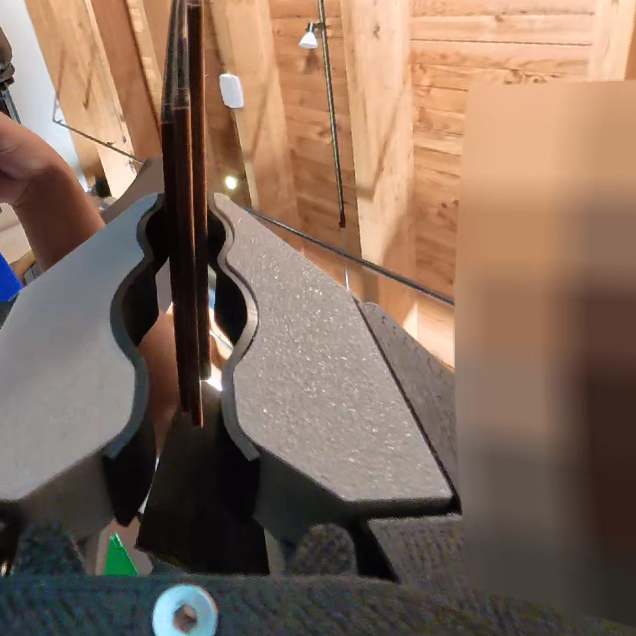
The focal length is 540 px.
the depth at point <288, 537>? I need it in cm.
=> 8 cm
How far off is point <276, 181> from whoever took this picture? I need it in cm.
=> 449 cm
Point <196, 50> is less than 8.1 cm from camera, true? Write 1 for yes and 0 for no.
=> 0
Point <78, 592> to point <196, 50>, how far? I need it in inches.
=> 4 in
